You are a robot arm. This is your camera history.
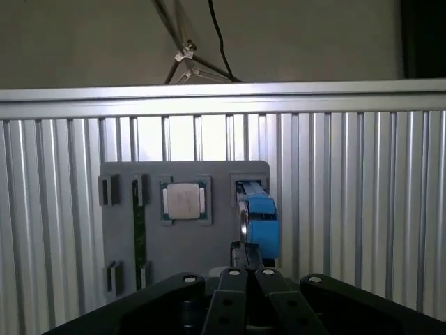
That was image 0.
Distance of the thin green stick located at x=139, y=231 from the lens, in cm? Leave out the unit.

31.9

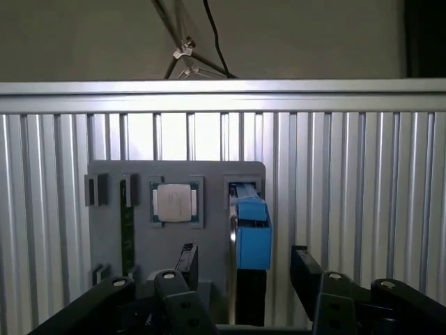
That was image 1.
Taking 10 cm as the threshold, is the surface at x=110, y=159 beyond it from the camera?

yes

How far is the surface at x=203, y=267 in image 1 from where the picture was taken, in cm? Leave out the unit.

32.1

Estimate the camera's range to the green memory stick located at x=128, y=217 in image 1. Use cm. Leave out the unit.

30.3

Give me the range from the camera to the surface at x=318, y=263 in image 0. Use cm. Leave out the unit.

34.3

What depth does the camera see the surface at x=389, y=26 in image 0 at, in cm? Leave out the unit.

107.5

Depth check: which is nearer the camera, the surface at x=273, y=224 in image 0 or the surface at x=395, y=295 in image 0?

surface at x=273, y=224 in image 0

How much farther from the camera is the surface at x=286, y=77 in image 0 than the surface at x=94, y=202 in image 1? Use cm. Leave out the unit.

78.1

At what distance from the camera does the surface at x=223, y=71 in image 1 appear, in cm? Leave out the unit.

95.2

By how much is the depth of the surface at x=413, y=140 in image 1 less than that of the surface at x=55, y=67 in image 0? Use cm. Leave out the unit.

79.0

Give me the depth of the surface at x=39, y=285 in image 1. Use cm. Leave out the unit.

33.3

